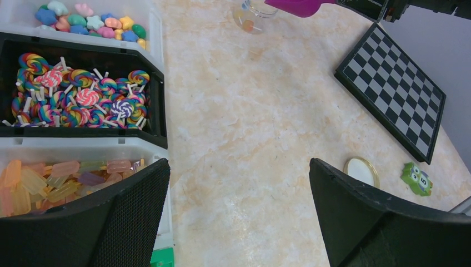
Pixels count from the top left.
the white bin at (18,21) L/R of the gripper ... left
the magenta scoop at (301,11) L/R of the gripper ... right
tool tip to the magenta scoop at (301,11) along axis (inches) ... 14.6
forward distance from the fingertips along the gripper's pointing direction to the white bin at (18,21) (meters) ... 0.204
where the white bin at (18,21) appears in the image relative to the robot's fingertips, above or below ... above
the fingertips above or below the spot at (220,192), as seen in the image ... above
